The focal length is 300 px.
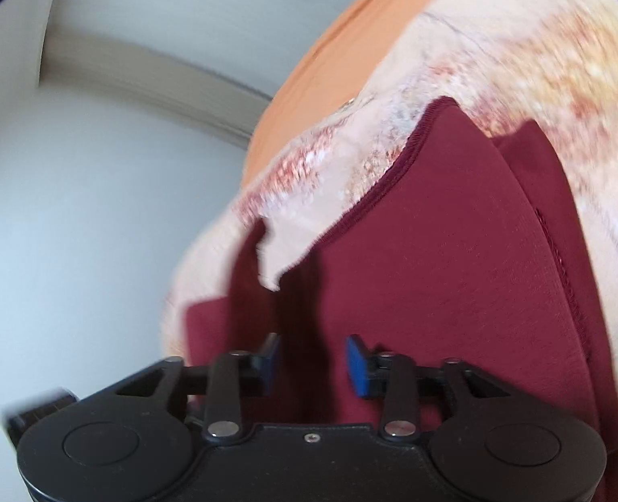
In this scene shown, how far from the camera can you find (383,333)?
0.555 feet

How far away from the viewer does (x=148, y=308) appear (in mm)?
1444

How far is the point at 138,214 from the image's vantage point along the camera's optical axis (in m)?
1.658

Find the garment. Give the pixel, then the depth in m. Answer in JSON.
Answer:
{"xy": [450, 249], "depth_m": 0.144}

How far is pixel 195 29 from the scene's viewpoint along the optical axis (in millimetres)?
1654

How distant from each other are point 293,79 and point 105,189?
4.602 feet

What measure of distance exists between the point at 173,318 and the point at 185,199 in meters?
1.544

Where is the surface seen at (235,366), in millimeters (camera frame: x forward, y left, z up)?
(88, 23, -36)

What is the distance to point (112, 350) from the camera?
120.9 centimetres

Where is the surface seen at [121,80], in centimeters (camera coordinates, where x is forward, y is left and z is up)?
(181.0, 152.2, 142.2)

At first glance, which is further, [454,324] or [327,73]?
[327,73]

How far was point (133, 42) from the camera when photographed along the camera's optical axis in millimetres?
1613

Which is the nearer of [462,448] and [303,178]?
[462,448]

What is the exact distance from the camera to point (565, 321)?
8.5 cm

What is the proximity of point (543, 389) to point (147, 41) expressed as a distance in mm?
2660

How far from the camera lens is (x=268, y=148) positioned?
93.9cm

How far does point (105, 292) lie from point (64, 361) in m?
0.443

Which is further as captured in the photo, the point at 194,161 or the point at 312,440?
the point at 194,161
